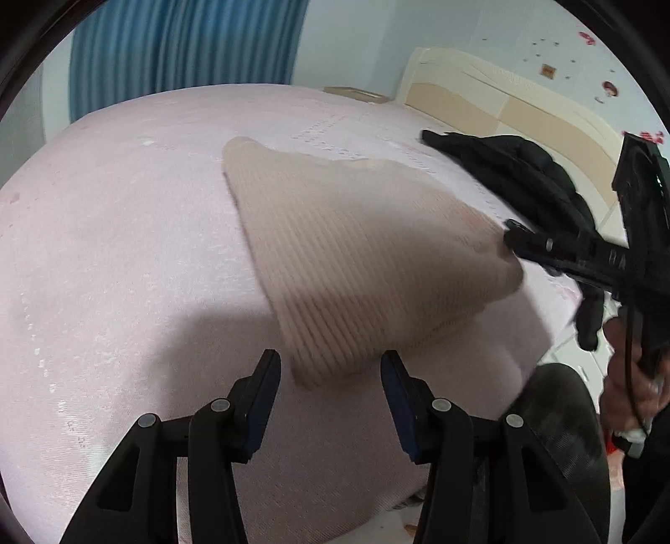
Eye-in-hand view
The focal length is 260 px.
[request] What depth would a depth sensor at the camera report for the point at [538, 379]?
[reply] 18.0 cm
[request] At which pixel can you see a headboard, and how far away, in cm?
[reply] [502, 109], 90.2 cm
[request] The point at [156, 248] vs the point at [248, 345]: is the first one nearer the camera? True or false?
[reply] false
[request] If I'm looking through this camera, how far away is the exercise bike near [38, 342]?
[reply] not in this picture
